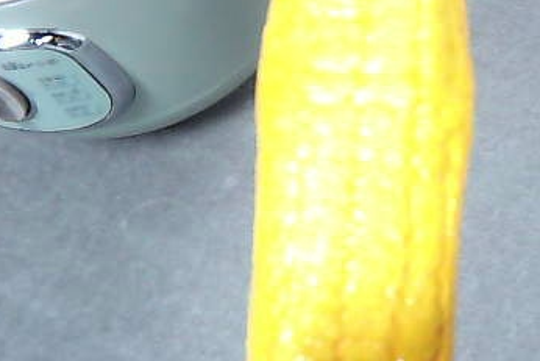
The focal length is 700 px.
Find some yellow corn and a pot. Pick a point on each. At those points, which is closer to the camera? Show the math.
Yellow corn: pixel (358, 199), depth ≈ 10.7 cm
Pot: pixel (47, 27), depth ≈ 29.8 cm
Depths: 10.7 < 29.8
Closer: yellow corn
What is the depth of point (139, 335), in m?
0.377
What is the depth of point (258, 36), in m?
0.369
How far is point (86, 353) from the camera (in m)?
0.379
